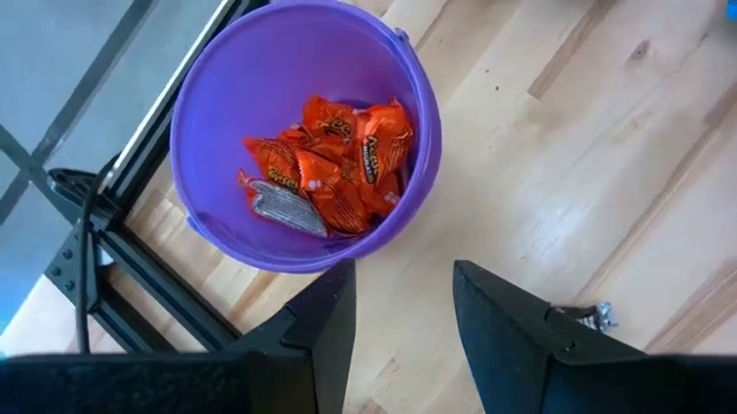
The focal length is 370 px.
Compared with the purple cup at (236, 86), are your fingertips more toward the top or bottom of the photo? bottom
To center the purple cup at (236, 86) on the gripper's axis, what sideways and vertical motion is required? 3.8 inches left, 1.9 inches up
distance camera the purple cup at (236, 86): 9.2 inches
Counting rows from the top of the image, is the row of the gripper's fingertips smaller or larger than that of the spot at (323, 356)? smaller
